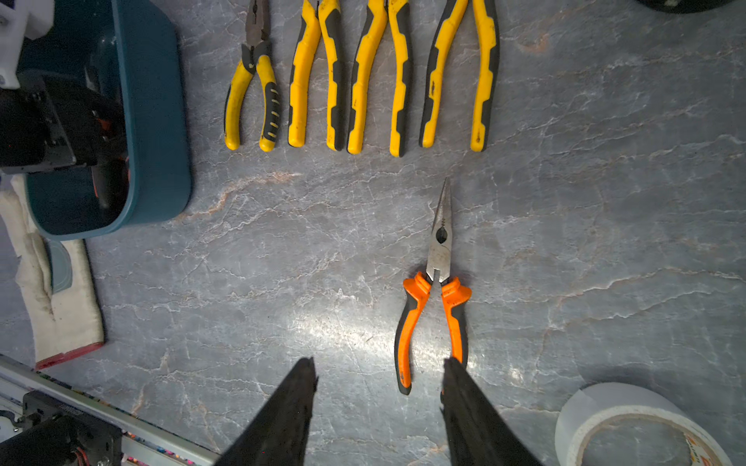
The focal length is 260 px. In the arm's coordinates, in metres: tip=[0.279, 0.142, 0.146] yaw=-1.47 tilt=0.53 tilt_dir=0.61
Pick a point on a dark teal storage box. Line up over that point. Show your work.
Dark teal storage box: at (167, 199)
Spot straight below the gripper: (416, 295)
Error right in the picture: about -0.252 m
Error up in the picture: about 0.074 m
Picture right, in the arm's axes = (cos(yaw), sin(yaw)) = (cos(-1.47), sin(-1.47)) = (0.101, -0.995)
Picture up, in the arm's axes = (-sin(yaw), cos(yaw)) = (0.995, 0.101)
Move = error right * picture right + error up * picture up = -0.252 * (0.101, -0.995) + 0.074 * (0.995, 0.101) = (0.048, 0.258) m
Goal = tip + move = (0.279, 0.142) + (0.048, 0.258) = (0.327, 0.400) m
Distance to move = sqrt(0.048^2 + 0.258^2) = 0.262 m
Already lined up (within 0.02 m)? 0.262 >= 0.02, so no
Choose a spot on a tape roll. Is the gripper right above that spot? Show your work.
Tape roll: at (607, 403)
Spot straight below the gripper: (416, 295)
Error right in the picture: about 0.127 m
Error up in the picture: about -0.059 m
Picture right, in the arm's axes = (cos(yaw), sin(yaw)) = (cos(-1.47), sin(-1.47)) = (0.101, -0.995)
Picture up, in the arm's axes = (-sin(yaw), cos(yaw)) = (0.995, 0.101)
Move = error right * picture right + error up * picture up = 0.127 * (0.101, -0.995) + (-0.059) * (0.995, 0.101) = (-0.046, -0.132) m
Goal = tip + move = (0.279, 0.142) + (-0.046, -0.132) = (0.233, 0.010) m
Distance to move = sqrt((-0.046)^2 + (-0.132)^2) = 0.140 m
Lined up (within 0.02 m)? 0.140 >= 0.02, so no
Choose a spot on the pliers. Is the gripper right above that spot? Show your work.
Pliers: at (454, 292)
Spot straight below the gripper: (416, 295)
Error right in the picture: about 0.029 m
Error up in the picture: about 0.004 m
Picture right, in the arm's axes = (cos(yaw), sin(yaw)) = (cos(-1.47), sin(-1.47)) = (0.101, -0.995)
Picture up, in the arm's axes = (-sin(yaw), cos(yaw)) = (0.995, 0.101)
Move = error right * picture right + error up * picture up = 0.029 * (0.101, -0.995) + 0.004 * (0.995, 0.101) = (0.007, -0.028) m
Goal = tip + move = (0.279, 0.142) + (0.007, -0.028) = (0.286, 0.114) m
Distance to move = sqrt(0.007^2 + (-0.028)^2) = 0.029 m
Lined up (within 0.02 m)? 0.029 >= 0.02, so no
